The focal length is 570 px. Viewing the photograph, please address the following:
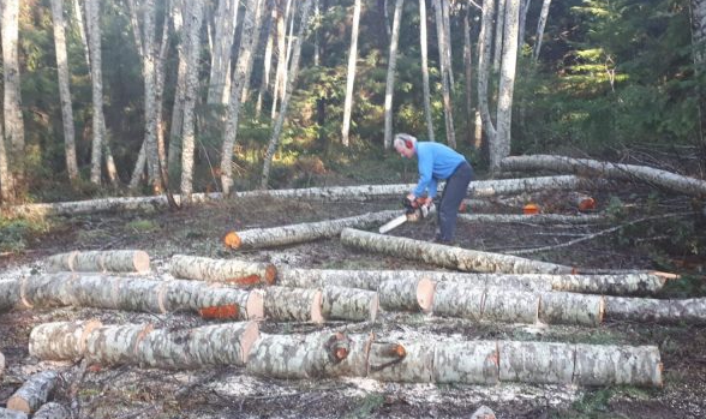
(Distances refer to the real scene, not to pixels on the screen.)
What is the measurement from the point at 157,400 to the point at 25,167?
1005 cm

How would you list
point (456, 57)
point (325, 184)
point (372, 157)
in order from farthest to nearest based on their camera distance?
point (456, 57), point (372, 157), point (325, 184)

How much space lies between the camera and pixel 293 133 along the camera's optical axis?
2304 cm

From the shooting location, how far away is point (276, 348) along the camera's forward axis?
484 cm

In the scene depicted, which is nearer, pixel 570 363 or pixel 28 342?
pixel 570 363

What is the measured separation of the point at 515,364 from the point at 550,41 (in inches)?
952

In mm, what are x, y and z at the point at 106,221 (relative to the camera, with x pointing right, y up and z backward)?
(-5048, -249, -11574)

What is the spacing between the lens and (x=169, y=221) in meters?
11.2

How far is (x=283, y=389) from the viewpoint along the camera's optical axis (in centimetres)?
463

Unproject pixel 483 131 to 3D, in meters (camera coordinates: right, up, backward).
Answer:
(4.60, 2.75, -20.46)

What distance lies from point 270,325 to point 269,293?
0.35 m

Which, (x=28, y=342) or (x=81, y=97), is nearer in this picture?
(x=28, y=342)

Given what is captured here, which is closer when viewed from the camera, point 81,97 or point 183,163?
point 183,163

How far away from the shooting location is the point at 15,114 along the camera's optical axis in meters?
11.7

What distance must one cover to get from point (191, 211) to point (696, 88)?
9.05 metres

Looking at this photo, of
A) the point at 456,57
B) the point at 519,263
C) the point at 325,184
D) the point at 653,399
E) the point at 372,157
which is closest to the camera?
the point at 653,399

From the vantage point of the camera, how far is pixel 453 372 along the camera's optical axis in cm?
458

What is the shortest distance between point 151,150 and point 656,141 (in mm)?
10609

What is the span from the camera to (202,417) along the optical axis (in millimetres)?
4188

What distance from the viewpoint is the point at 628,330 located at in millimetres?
5549

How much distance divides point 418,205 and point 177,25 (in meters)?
11.8

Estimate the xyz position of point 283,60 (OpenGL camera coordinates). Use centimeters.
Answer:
(-298, 638, -2478)

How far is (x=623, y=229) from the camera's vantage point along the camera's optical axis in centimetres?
849
